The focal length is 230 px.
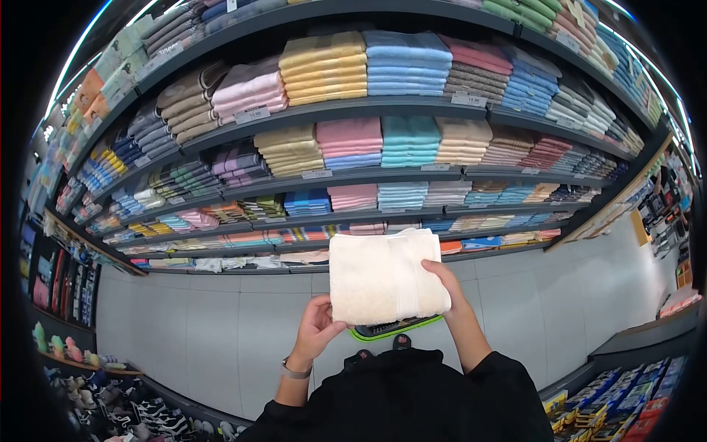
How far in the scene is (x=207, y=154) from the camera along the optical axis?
0.640 m

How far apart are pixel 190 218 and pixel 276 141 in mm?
708

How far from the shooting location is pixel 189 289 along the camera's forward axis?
164.4cm

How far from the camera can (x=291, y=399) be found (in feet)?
1.086

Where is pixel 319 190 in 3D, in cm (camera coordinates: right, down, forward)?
(-18.9, -18.9, 91.7)

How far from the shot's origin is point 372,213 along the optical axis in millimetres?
1001

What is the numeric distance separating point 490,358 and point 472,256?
123.5 centimetres

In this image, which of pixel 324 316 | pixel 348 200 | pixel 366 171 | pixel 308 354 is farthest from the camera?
pixel 348 200

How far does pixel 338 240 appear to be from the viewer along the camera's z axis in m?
0.408

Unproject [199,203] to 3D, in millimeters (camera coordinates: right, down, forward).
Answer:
(-720, -140, 788)

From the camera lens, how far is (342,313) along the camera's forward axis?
32.8 centimetres

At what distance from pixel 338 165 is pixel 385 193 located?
22.0 centimetres

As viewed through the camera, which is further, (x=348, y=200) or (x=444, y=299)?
(x=348, y=200)

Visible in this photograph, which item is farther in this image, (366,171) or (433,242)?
(366,171)

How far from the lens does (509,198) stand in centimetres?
94.5

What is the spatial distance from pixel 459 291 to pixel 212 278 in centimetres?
205.1

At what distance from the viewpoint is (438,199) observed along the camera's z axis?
0.924m

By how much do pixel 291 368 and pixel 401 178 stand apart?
2.229ft

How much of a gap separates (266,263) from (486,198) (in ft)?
4.582

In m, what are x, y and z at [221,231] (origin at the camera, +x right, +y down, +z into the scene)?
(-0.753, -0.022, 1.018)

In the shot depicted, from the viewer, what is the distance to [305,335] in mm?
334

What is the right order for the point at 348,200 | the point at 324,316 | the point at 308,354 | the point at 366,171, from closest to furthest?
1. the point at 308,354
2. the point at 324,316
3. the point at 366,171
4. the point at 348,200
